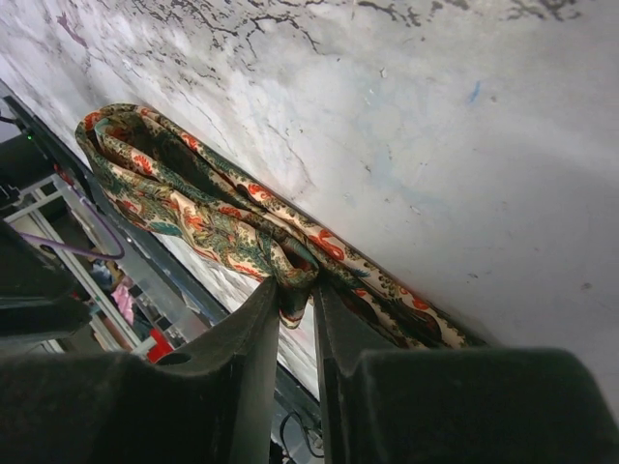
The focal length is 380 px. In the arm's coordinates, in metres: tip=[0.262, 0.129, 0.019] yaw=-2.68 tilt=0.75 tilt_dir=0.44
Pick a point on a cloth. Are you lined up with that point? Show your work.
Cloth: pixel (177, 188)
Spot straight below the gripper: (313, 268)
Offset right in the image ~ -0.053 m
Offset up in the image ~ 0.025 m
Image right, in the arm's axes = (cos(yaw), sin(yaw)) = (cos(-2.68), sin(-2.68)) = (-0.895, -0.445)
Image up, in the arm's axes = (-sin(yaw), cos(yaw)) = (0.445, -0.895)
Move = offset right * image right + offset up * image up = -0.053 * (-0.895, -0.445) + 0.025 * (0.445, -0.895) = (0.059, 0.001) m
Target = tip + move = (0.262, 0.129) + (0.059, 0.001) = (0.321, 0.130) m
Length of the move = sqrt(0.059**2 + 0.001**2) = 0.059 m
Lined up (within 0.02 m)? 0.059 >= 0.02, so no
